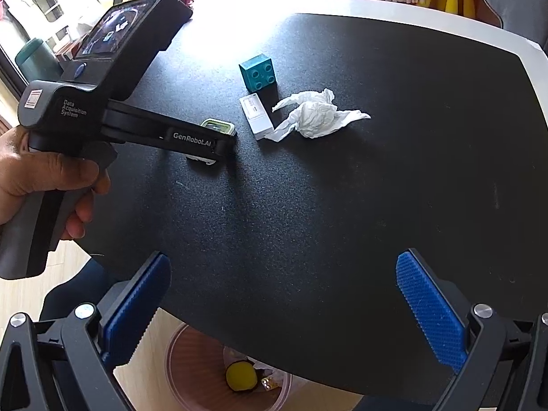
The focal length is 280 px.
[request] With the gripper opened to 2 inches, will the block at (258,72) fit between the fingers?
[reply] yes
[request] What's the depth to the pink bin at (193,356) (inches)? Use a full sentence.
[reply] The pink bin at (193,356) has a depth from the camera of 16.6 inches.
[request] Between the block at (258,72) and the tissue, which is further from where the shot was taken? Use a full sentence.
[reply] Out of the tissue and the block at (258,72), the one further from the camera is the block.
